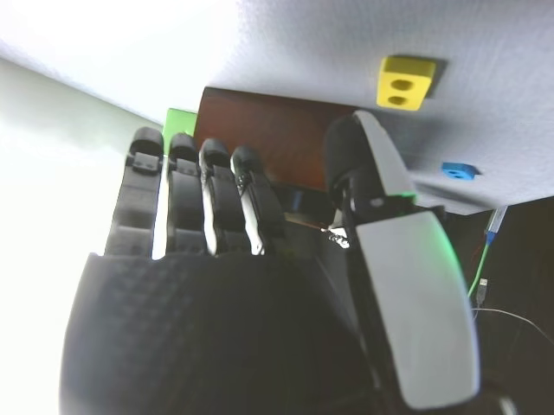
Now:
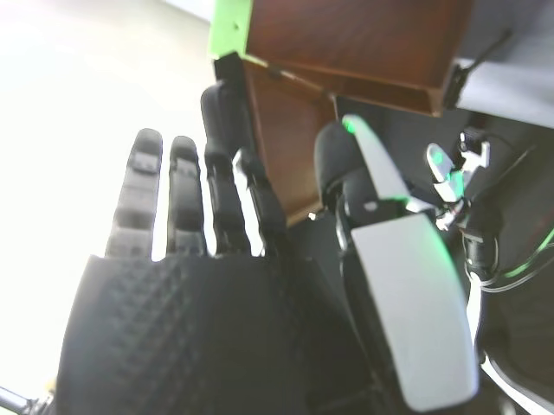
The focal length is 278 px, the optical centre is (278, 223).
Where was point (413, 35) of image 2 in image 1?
[308, 157]
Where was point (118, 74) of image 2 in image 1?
[70, 165]
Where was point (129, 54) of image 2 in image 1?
[83, 149]
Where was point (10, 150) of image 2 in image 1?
out of view
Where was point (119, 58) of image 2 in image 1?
[73, 151]
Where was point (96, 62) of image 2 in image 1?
[50, 154]
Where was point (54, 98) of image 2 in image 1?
[0, 183]
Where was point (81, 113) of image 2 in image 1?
[26, 198]
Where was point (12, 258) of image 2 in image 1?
out of view
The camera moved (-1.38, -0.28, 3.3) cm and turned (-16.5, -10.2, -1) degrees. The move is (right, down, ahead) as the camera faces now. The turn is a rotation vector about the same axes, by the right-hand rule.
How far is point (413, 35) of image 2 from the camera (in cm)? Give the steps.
Match in image 1: (308, 157)
Lens distortion: too large to triangulate
Estimated depth ≈ 13.9 cm
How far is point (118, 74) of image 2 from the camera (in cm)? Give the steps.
Match in image 1: (70, 165)
Lens distortion: too large to triangulate
Estimated depth ≈ 33.3 cm
